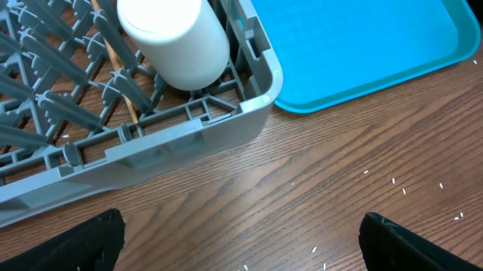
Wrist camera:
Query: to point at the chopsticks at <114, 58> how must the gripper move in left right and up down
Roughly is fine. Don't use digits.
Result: left: five inches, then up: one inch
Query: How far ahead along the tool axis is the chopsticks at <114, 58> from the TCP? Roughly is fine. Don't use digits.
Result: seven inches
